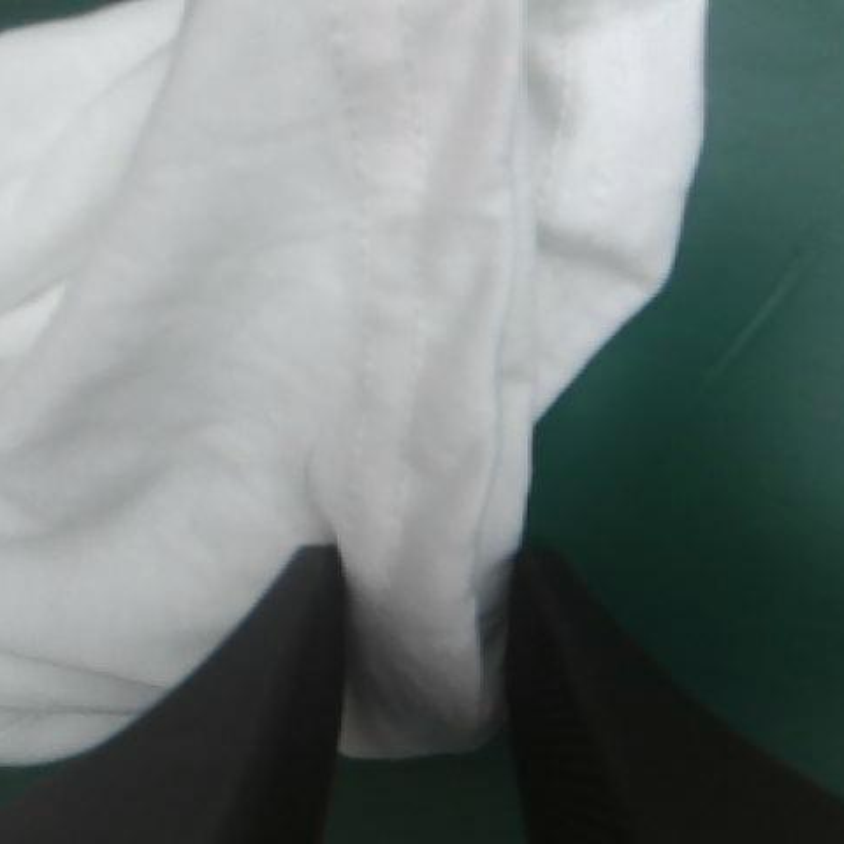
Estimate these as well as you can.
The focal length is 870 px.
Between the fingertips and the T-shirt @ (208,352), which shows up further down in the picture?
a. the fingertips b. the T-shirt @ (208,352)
a
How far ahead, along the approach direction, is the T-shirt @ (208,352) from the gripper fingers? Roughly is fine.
15 mm
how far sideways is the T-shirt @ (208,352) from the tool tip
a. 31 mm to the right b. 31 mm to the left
b
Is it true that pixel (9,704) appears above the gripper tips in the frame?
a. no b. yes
a
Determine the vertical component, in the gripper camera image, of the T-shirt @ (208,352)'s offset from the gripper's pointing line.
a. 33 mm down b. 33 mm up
b
